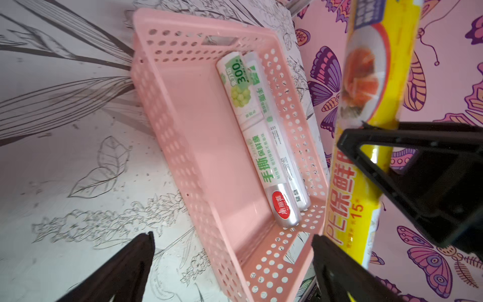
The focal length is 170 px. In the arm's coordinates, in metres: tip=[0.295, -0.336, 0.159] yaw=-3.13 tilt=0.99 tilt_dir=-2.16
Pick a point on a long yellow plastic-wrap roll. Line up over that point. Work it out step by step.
Long yellow plastic-wrap roll: at (383, 22)
Spot straight below the gripper: (154, 222)
Gap right in the image ~ 0.062 m
Gap up in the image ~ 0.126 m
Image right, in the arm's axes = (cos(yaw), sin(yaw)) = (cos(-3.13), sin(-3.13)) = (-1.000, -0.012)
Image up, in the arm's axes = (-sin(yaw), cos(yaw)) = (0.012, -1.000)
Move = gap right * image right + gap up * image up = 0.062 * (-1.000, -0.012) + 0.126 * (0.012, -1.000) = (-0.060, -0.127) m
Goal = tip + move = (0.295, -0.336) + (-0.060, -0.127) = (0.235, -0.463) m
Length of the move = sqrt((-0.060)**2 + (-0.127)**2) = 0.140 m
Lined up before the move (within 0.02 m)? 0.140 >= 0.02, so no
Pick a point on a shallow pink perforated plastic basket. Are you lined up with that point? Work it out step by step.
Shallow pink perforated plastic basket: at (247, 244)
Spot straight below the gripper: (154, 222)
Gap right in the image ~ 0.152 m
Gap up in the image ~ -0.043 m
Image right, in the arm's axes = (cos(yaw), sin(yaw)) = (cos(-3.13), sin(-3.13)) = (-1.000, -0.012)
Image up, in the arm's axes = (-sin(yaw), cos(yaw)) = (0.012, -1.000)
Move = gap right * image right + gap up * image up = 0.152 * (-1.000, -0.012) + (-0.043) * (0.012, -1.000) = (-0.153, 0.041) m
Goal = tip + move = (0.295, -0.336) + (-0.153, 0.041) = (0.142, -0.295) m
Length of the move = sqrt((-0.153)**2 + 0.041**2) = 0.158 m
Lined up (within 0.02 m)? 0.158 >= 0.02, so no
